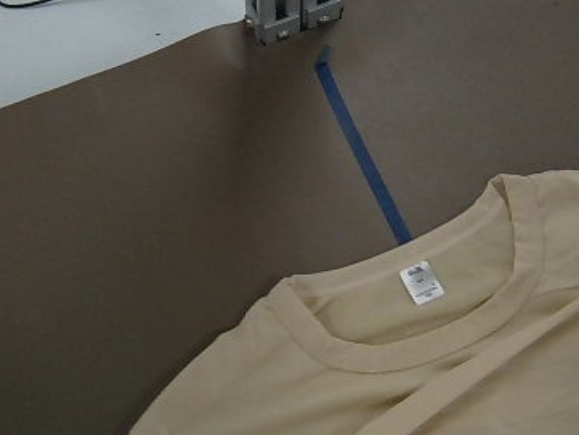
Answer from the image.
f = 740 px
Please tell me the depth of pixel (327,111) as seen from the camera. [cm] 53.0
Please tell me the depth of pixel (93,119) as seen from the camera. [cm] 52.9
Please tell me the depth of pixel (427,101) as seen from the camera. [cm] 53.2
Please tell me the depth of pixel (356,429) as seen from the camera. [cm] 45.2
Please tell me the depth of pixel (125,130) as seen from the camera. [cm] 52.6
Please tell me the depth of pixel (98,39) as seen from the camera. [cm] 67.9
